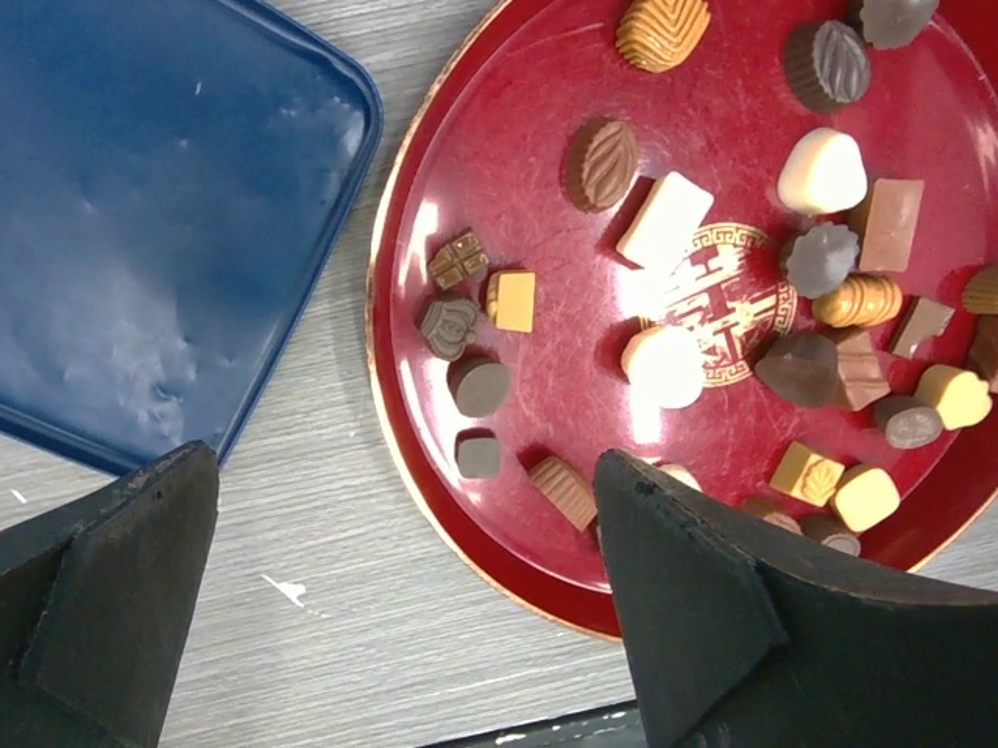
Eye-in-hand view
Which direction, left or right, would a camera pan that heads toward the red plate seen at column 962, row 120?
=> right
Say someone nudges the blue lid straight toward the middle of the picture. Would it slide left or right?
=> right
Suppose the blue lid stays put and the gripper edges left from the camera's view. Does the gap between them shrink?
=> yes
